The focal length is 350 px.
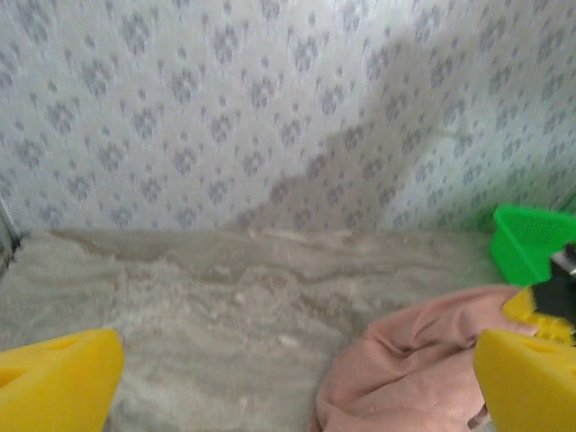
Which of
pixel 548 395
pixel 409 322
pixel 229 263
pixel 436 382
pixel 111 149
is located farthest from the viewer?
pixel 229 263

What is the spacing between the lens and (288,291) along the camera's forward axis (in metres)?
0.634

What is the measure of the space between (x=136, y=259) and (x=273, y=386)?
0.324 metres

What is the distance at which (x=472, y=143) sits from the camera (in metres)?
0.684

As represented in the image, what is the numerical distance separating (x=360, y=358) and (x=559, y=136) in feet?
2.047

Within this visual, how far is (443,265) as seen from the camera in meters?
0.752

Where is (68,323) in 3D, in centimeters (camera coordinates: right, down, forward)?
(-33.2, 15.9, 51.8)

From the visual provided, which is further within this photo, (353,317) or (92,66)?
(353,317)

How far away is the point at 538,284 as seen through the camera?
38.0 cm

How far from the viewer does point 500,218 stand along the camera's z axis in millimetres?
771

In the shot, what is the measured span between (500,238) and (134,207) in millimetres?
740

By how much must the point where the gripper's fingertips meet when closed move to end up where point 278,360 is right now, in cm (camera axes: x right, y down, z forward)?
(-2.2, 18.3, 44.1)

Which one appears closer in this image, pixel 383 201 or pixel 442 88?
pixel 442 88

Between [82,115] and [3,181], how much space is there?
7.39 inches

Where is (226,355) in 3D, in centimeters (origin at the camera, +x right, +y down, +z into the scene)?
(-9.9, 20.7, 52.6)

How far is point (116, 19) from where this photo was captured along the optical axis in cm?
44.4

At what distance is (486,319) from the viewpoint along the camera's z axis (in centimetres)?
38.7

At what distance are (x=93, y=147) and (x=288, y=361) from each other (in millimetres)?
451

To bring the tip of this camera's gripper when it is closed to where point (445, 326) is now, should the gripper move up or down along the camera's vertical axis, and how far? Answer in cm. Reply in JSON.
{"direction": "down", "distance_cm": 9.1}

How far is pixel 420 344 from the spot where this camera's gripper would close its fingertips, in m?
0.387

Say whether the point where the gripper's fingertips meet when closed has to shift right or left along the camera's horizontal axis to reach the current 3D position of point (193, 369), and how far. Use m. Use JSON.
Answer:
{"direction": "left", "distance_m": 0.143}

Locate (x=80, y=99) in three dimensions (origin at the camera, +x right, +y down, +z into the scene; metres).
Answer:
(-0.304, -0.168, 0.501)

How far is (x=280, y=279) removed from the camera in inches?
25.62

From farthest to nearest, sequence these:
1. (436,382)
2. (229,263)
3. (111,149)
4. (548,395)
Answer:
(229,263) → (111,149) → (436,382) → (548,395)

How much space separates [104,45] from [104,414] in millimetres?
505

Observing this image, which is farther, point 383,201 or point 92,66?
point 383,201

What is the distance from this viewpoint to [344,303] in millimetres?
635
